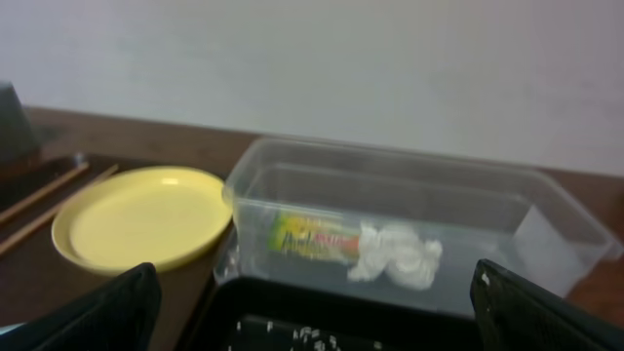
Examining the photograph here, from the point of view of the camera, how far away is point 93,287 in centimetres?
28.4

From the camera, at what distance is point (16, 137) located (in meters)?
0.472

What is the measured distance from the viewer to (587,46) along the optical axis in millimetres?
502

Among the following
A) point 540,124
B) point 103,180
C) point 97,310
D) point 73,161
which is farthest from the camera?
point 540,124

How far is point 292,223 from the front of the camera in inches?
10.21

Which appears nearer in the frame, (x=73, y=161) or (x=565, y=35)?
(x=73, y=161)

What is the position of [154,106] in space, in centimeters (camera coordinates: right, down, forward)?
(-31.0, -13.5, 63.2)

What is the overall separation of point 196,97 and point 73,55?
24.7cm

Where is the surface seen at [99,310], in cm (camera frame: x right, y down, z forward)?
(-4.8, 3.2, 7.2)

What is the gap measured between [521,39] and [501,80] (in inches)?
2.62

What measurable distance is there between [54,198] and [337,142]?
0.450m

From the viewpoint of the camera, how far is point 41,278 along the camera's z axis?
28.7 cm

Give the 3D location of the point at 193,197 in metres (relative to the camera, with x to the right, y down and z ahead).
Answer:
(-0.150, 0.030, 0.409)

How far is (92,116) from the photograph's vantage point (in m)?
0.639

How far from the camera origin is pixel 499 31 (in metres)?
0.506

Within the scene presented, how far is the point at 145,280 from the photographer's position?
9.0 cm

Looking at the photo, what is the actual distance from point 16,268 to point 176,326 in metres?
0.174

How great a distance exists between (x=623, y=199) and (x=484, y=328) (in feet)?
2.095

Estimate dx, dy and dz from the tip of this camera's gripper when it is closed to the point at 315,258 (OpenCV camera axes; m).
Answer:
(0.006, 0.040, 0.184)

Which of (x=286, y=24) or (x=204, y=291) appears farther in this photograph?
(x=286, y=24)

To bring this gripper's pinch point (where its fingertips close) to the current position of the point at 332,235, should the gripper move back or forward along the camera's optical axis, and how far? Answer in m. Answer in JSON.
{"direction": "forward", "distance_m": 0.167}

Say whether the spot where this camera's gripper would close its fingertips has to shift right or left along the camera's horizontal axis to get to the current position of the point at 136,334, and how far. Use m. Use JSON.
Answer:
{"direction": "left", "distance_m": 0.047}

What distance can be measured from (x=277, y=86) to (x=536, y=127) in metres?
0.478

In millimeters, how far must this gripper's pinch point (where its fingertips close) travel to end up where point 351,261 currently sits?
188

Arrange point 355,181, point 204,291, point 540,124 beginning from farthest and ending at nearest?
point 540,124
point 355,181
point 204,291

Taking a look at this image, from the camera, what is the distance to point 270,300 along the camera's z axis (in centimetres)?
26.6

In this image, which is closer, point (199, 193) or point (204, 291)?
point (204, 291)
